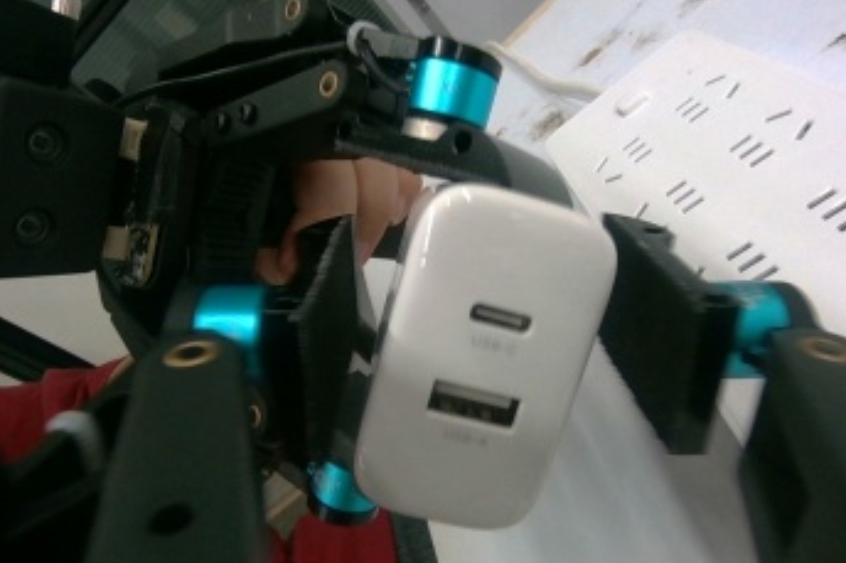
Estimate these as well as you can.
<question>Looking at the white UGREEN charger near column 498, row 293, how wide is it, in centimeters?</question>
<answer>About 3.4 cm, judging by the image.</answer>
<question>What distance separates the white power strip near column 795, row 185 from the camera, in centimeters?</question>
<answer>Depth: 16.0 cm.</answer>
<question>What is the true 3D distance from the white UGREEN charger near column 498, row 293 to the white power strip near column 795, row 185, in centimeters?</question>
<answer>approx 13.0 cm</answer>
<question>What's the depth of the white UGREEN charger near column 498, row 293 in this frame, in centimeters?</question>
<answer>8.1 cm, roughly.</answer>
